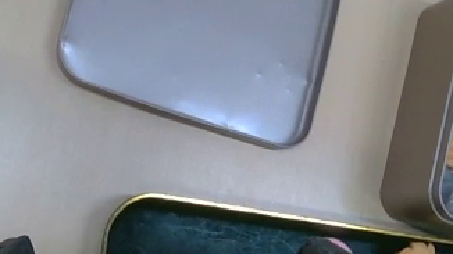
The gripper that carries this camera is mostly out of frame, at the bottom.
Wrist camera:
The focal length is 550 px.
Q1. how far left-right is the metal tin at 204,4 relative to the hand
A1. 18 mm to the right

Q2. Robot, how far forward along the gripper's pointing direction is the black tray at 167,243 from your fingertips?
A2. 118 mm

Q3. If the hand keeps moving straight where it points, how far until the fingertips are level with the metal tin at 204,4?
A3. 255 mm

